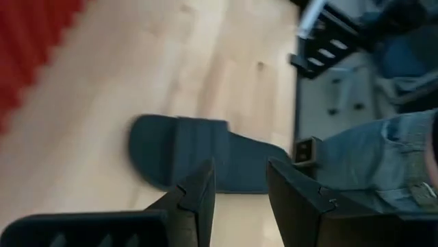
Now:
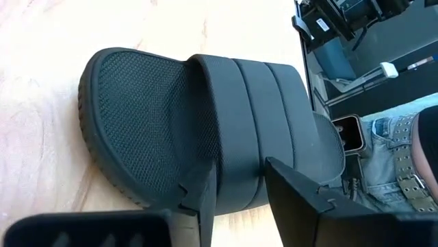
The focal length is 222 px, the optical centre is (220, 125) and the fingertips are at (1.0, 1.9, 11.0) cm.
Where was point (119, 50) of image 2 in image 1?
[147, 115]
